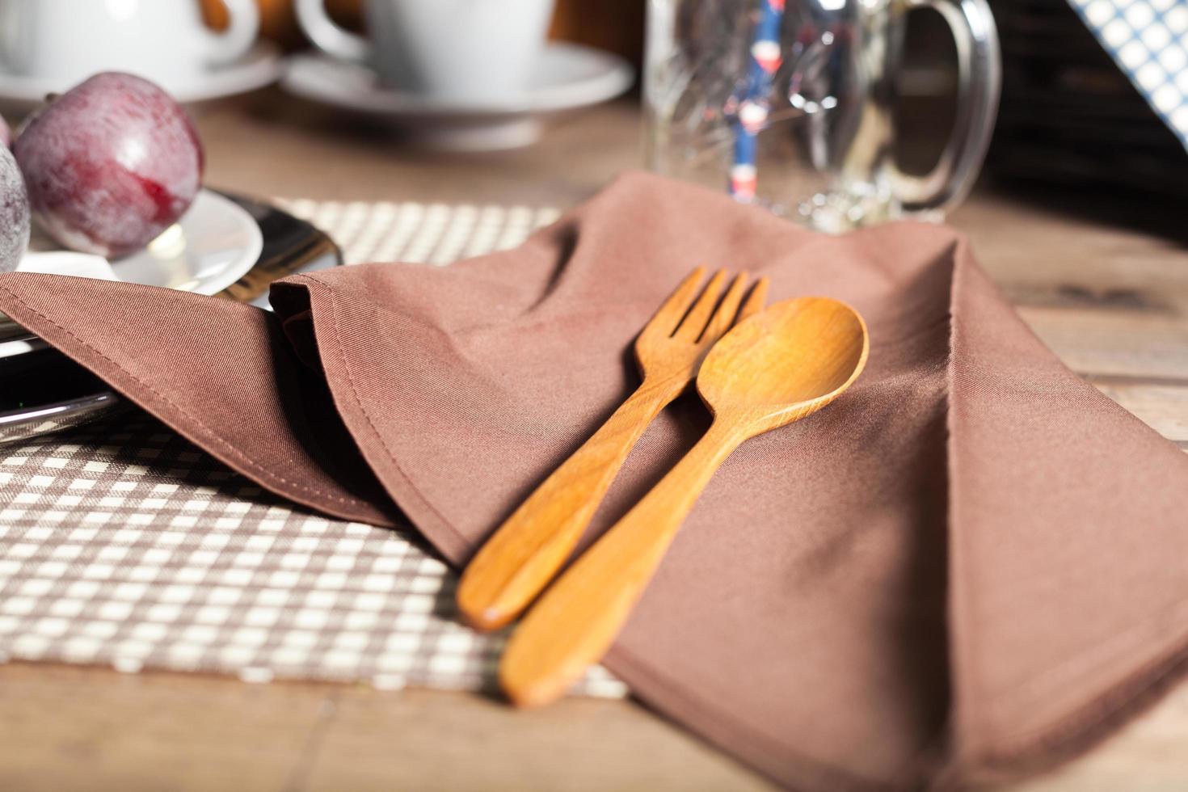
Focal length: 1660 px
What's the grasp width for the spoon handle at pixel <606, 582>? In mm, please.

15mm.

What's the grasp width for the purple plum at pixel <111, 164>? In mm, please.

50mm.

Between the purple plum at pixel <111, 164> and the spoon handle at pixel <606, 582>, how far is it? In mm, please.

225mm.

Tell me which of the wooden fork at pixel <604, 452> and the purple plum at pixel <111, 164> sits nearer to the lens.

The wooden fork.

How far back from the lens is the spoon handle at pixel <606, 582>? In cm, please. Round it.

36cm.

